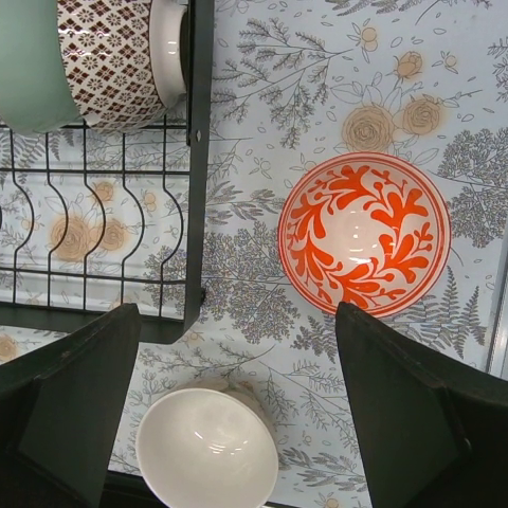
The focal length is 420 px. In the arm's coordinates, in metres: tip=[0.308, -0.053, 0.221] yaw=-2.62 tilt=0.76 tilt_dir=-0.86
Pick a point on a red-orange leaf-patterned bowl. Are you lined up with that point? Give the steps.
Red-orange leaf-patterned bowl: at (363, 230)
Where the gripper would land if lowered vertically: (276, 259)
Offset right in the image ~ 0.062 m
Offset up in the image ~ 0.018 m
Image right, in the arm's axes = (cos(yaw), sin(yaw)) = (cos(-2.62), sin(-2.62)) = (-0.867, -0.498)
Image up, in the arm's axes = (-sin(yaw), cos(yaw)) = (0.498, -0.867)
Move = offset right * image right + offset up * image up = 0.062 * (-0.867, -0.498) + 0.018 * (0.498, -0.867) = (-0.045, -0.046) m
Goal = tip + move = (0.308, -0.053) + (-0.045, -0.046) = (0.263, -0.099) m
Distance to move = sqrt((-0.045)**2 + (-0.046)**2) = 0.064 m
Lined up (within 0.02 m)? 0.064 >= 0.02, so no
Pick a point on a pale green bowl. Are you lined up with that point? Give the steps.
Pale green bowl: at (15, 39)
Where the gripper would land if lowered vertically: (276, 259)
Offset right in the image ~ -0.152 m
Offset up in the image ~ 0.136 m
Image right, in the arm's axes = (cos(yaw), sin(yaw)) = (cos(-2.62), sin(-2.62)) = (-0.867, -0.498)
Image up, in the arm's axes = (-sin(yaw), cos(yaw)) = (0.498, -0.867)
Move = offset right * image right + offset up * image up = -0.152 * (-0.867, -0.498) + 0.136 * (0.498, -0.867) = (0.200, -0.042) m
Goal = tip + move = (0.308, -0.053) + (0.200, -0.042) = (0.508, -0.095) m
Distance to move = sqrt(0.200**2 + (-0.042)**2) = 0.204 m
Lined up (within 0.02 m)? 0.204 >= 0.02, so no
